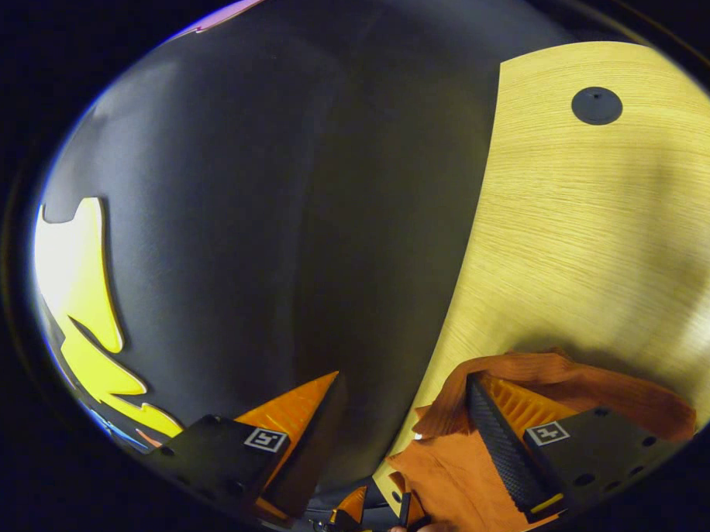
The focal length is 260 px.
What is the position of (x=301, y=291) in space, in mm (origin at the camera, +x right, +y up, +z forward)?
(-44, -23, 199)

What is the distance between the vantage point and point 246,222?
16.8 centimetres

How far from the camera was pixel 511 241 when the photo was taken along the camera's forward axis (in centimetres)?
20.9

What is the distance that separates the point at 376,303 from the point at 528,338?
147 mm

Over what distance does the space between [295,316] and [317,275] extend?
0.144 feet

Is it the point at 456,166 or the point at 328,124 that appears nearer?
the point at 328,124

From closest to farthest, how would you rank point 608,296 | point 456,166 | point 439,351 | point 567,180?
point 608,296 → point 567,180 → point 456,166 → point 439,351

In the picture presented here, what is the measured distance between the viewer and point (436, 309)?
10.62 inches

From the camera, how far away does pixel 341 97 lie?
0.522 ft

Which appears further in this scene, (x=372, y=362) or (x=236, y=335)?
(x=372, y=362)

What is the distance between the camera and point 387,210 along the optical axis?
8.08 inches

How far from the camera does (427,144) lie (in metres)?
0.20

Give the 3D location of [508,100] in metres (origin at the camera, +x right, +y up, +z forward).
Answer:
(0.175, 0.241, 0.200)

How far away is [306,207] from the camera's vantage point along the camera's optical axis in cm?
18.1

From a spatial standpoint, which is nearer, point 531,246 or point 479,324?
point 531,246

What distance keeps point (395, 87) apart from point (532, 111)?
157mm

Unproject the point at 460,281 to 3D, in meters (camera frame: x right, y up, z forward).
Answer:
(0.124, -0.021, 0.274)

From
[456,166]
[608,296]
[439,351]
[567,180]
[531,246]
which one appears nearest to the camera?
[608,296]

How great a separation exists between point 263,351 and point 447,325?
8.48 inches

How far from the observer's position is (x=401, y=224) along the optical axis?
214mm

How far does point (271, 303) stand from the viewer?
0.628 ft

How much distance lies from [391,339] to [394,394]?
0.11 metres

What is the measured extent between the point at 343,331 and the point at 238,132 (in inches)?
8.37
